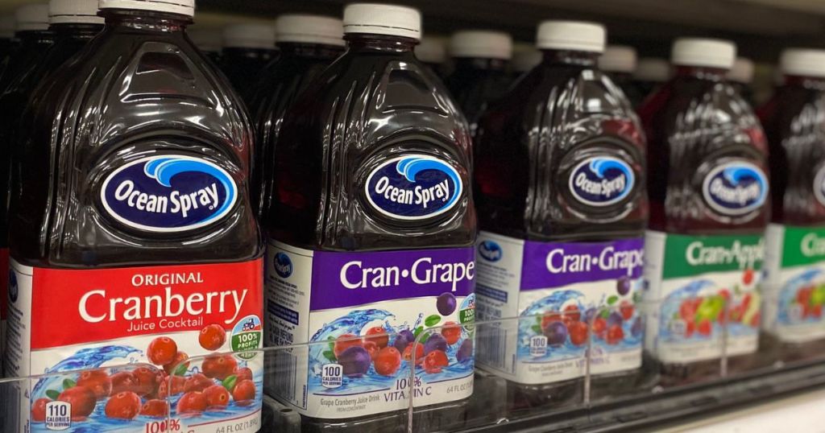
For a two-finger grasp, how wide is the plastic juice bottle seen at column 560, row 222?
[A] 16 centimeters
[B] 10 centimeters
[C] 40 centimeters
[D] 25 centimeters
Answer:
B
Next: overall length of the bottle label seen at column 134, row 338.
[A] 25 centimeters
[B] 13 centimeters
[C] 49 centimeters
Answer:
B
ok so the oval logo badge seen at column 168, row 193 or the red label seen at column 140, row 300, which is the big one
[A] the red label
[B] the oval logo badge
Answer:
A
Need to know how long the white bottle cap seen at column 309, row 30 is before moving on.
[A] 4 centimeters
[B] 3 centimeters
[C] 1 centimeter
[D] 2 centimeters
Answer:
A
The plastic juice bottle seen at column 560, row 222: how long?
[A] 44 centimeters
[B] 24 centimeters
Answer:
B
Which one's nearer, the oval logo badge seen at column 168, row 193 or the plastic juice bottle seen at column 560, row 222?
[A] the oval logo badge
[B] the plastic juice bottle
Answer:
A
